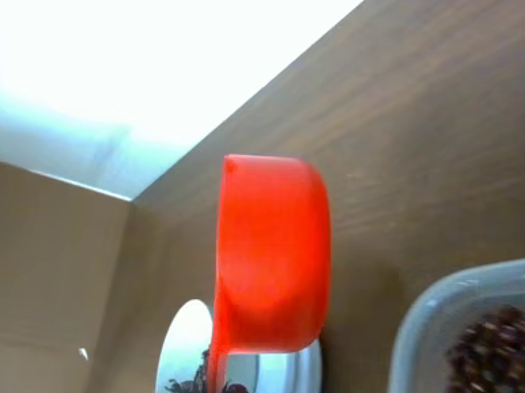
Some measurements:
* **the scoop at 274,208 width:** 2.7 centimetres
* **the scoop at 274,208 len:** 5.1 centimetres
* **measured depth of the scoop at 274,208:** 10.6 centimetres
